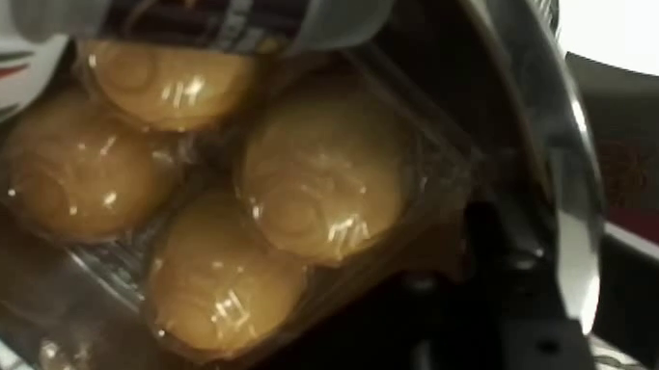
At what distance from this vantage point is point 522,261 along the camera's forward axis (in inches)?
4.96

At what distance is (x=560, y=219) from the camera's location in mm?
135

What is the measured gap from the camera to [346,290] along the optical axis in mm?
189

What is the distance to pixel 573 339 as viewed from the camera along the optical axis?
9.7 cm

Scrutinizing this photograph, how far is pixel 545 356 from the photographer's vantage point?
9.4 cm

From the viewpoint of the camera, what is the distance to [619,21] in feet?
2.38

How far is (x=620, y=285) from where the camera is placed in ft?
0.39

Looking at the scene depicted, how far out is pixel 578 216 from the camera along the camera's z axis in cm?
13.4
